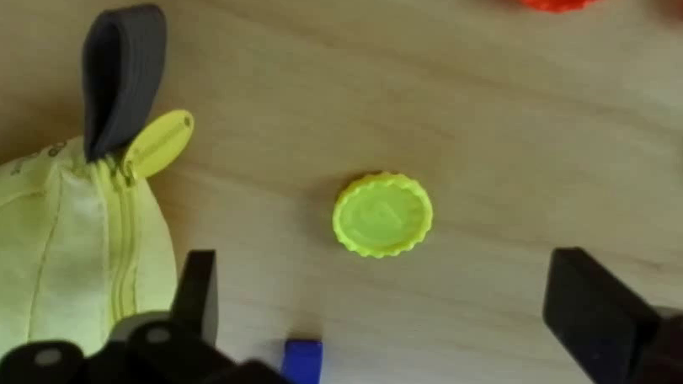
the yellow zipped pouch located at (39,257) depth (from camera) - 16.3cm
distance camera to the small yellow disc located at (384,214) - 20.4cm
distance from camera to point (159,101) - 18.0cm
